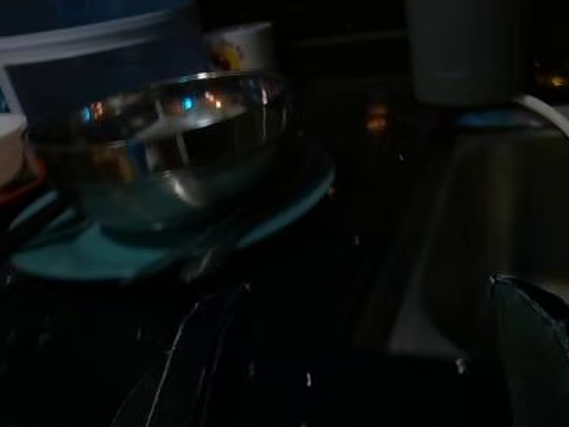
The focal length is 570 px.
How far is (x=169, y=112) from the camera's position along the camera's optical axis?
41.5cm

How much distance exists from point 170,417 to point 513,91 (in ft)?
1.731

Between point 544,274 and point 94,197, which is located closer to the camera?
point 94,197

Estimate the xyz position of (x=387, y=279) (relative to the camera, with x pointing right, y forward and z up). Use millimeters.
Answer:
(54, 293, -34)

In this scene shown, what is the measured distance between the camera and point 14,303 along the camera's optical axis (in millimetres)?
314

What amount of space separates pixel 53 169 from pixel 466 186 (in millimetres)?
344

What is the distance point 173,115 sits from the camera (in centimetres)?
41.4

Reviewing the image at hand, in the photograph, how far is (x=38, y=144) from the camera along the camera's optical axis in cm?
33.1

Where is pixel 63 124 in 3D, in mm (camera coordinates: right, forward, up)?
(-147, 387, 59)

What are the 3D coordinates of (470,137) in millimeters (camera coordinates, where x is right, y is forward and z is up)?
(183, 543, 75)

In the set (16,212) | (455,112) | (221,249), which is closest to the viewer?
(221,249)

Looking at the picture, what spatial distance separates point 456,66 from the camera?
1.672 ft

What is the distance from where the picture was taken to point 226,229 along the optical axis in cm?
32.3

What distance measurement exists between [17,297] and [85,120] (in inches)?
5.34

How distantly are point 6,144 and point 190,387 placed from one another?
1.493ft

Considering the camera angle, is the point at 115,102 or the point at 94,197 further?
the point at 115,102

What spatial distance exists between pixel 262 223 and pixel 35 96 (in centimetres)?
41.6

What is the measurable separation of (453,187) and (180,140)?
0.861 feet

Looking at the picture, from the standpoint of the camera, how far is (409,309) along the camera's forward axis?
0.296 m

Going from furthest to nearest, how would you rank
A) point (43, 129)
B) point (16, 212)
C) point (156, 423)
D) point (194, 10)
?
point (194, 10)
point (16, 212)
point (43, 129)
point (156, 423)

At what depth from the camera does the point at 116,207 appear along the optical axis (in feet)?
1.082

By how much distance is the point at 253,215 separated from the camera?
0.331m

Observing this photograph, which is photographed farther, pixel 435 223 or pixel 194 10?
pixel 194 10
